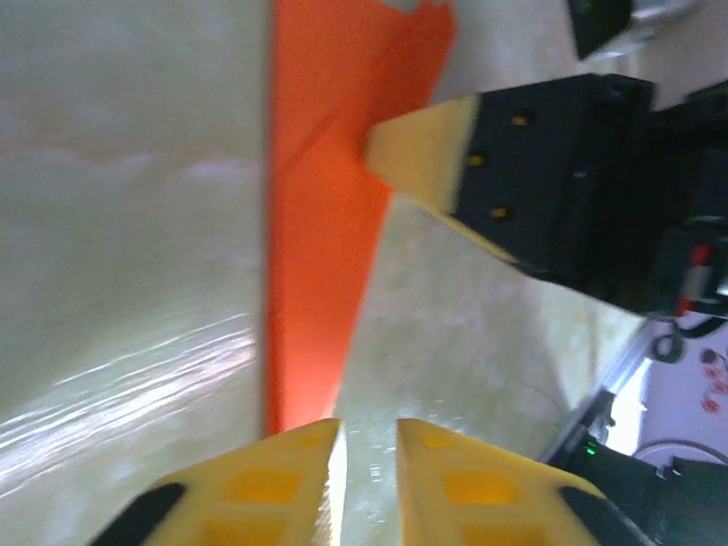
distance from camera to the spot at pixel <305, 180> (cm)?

14.1 centimeters.

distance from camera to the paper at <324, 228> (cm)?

15.0 centimeters.

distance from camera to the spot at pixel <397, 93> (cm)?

16.3 centimeters.

